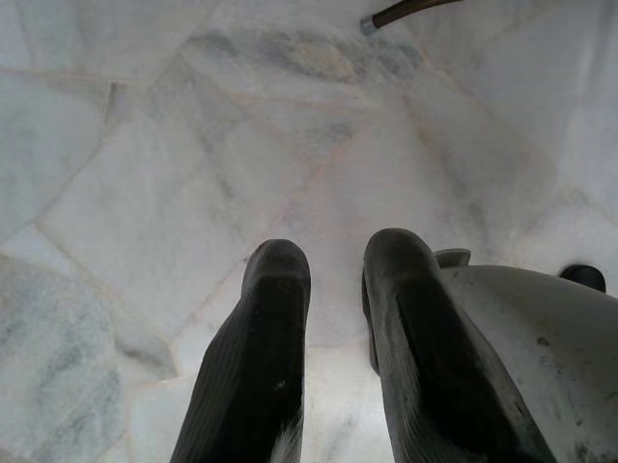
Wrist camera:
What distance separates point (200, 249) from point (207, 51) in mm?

342

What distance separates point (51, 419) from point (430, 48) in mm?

908

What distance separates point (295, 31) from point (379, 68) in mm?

155

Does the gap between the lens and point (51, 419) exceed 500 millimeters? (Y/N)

Y

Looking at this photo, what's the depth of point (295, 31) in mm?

660

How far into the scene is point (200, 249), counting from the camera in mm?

673

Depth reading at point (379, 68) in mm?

653

